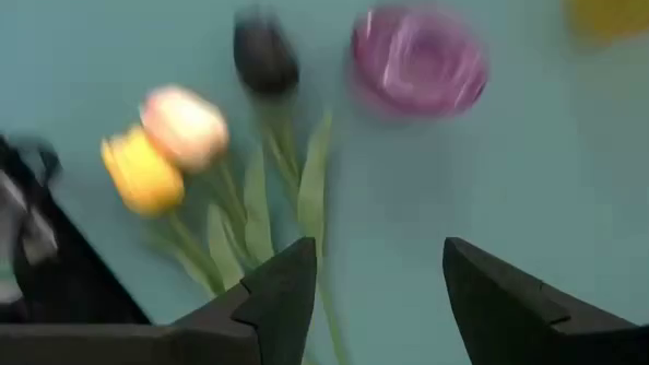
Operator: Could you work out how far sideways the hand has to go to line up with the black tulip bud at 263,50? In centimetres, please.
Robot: 6.0 cm left
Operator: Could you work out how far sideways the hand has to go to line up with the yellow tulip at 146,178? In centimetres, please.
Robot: 13.2 cm left
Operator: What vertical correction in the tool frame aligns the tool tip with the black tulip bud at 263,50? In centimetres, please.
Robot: 6.3 cm up
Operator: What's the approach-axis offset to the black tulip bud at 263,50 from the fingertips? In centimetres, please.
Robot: about 11.6 cm
